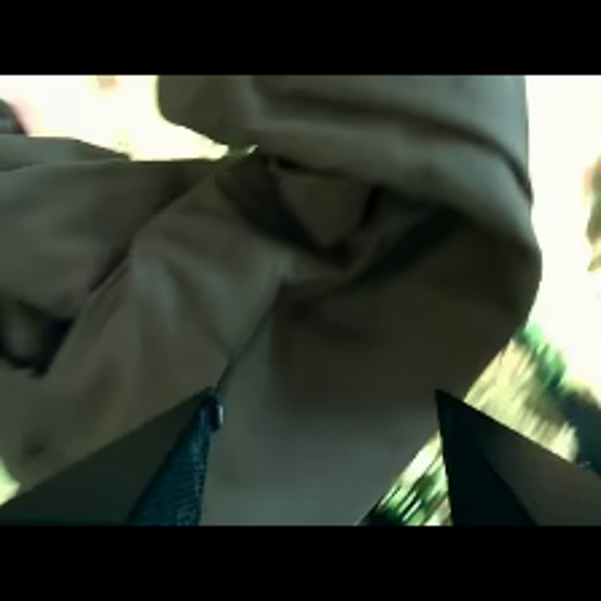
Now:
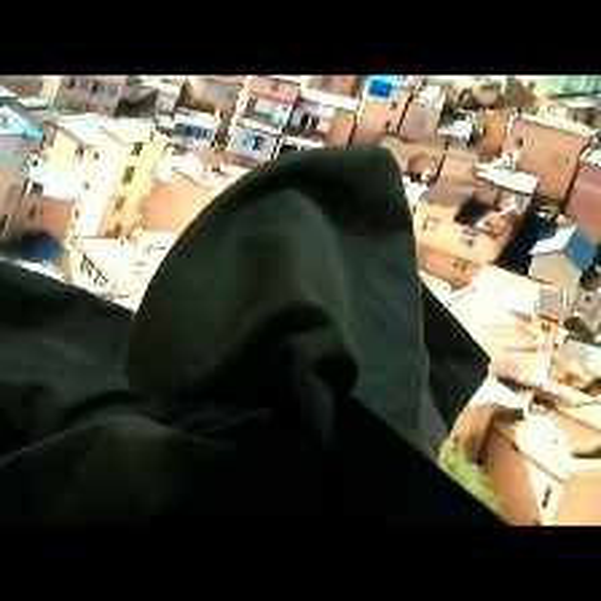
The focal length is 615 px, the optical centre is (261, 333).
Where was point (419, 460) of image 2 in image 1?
on the gripper
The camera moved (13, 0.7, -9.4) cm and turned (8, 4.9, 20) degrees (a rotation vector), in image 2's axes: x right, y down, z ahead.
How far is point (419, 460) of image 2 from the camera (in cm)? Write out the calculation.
In image 1: it moves with the camera, so can't triangulate
Depth by eye ≈ 12.0 cm
